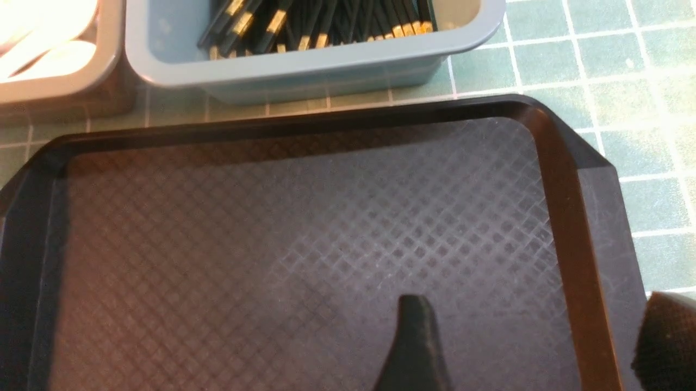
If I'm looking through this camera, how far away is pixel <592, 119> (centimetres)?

36.2 cm

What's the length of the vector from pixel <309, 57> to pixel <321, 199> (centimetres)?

10.4 cm

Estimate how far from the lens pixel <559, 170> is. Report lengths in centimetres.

33.0 cm

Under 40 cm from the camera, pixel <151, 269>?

yes

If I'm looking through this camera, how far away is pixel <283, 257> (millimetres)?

340 mm

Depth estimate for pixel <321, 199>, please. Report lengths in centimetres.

35.2 cm

